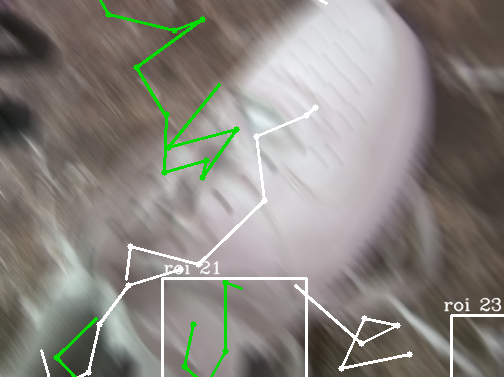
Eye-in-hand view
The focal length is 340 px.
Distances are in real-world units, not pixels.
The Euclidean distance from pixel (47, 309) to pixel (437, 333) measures 17.6 centimeters.
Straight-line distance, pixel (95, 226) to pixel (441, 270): 15.8 centimeters.
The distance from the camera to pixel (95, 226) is 11.6 centimeters.
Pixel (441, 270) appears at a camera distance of 17.8 centimeters.
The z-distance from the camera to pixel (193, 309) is 12.9 centimeters.
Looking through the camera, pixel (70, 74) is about 33.4 centimeters away.
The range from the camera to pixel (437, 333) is 17.3 centimeters.
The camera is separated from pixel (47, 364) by 14.7 centimeters.
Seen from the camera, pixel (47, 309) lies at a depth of 13.5 centimeters.
